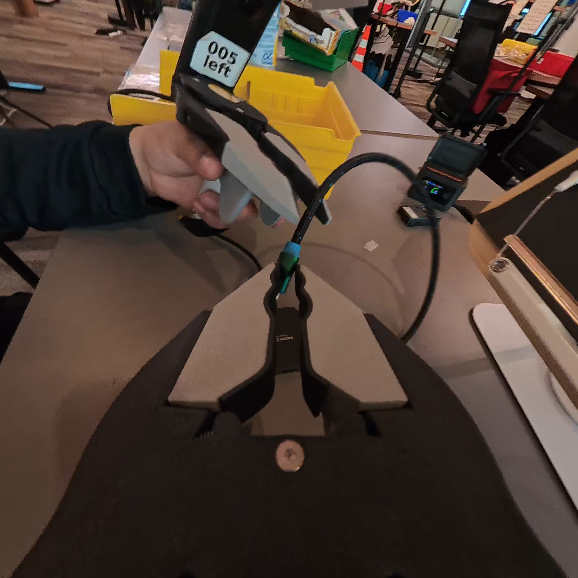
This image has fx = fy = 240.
<question>From the camera's viewpoint, is the blue plug at column 287, row 265 closer in than the grey table at column 125, row 281?</question>
<answer>Yes.</answer>
<question>Compute the norm of the vector from the blue plug at column 287, row 265 to the point at column 59, row 451. [inches]</question>
<answer>7.6 inches.</answer>
<question>How far off is the point at column 59, row 451 from whoever took this picture, in inches?</question>
<answer>6.3 inches.</answer>
<question>Which one is closer up, the point at column 9, row 237 or the point at column 97, row 97?</question>
<answer>The point at column 9, row 237.</answer>
<question>Quick check: how far is the grey table at column 125, row 281 from the point at column 238, row 226, in inches?</question>
<answer>5.7 inches.</answer>
<question>Can you tell how far the point at column 568, row 511 is from the camera, in inches?</question>
<answer>7.3 inches.</answer>
<question>What distance is the point at column 456, row 27 from the camera at, in inches?</question>
<answer>195.3 inches.</answer>
